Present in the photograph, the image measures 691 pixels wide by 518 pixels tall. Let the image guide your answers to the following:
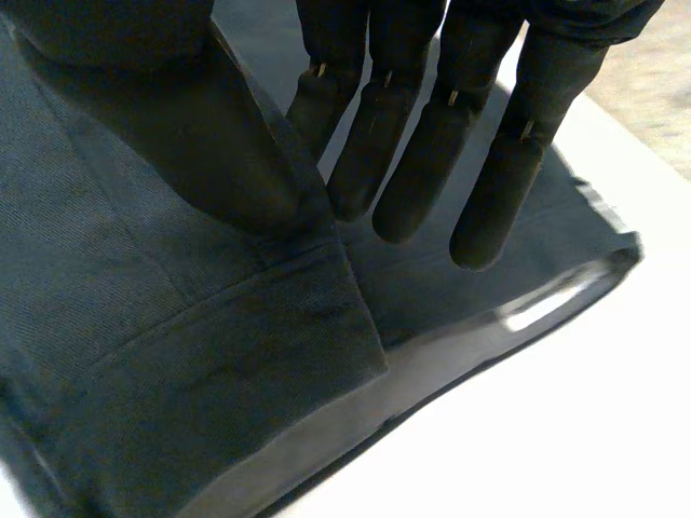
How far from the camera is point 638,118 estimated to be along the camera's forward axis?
547 mm

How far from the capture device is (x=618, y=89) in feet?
1.82

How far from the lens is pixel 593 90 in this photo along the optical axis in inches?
22.70

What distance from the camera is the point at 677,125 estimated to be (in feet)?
1.71

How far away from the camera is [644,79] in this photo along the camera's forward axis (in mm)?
533
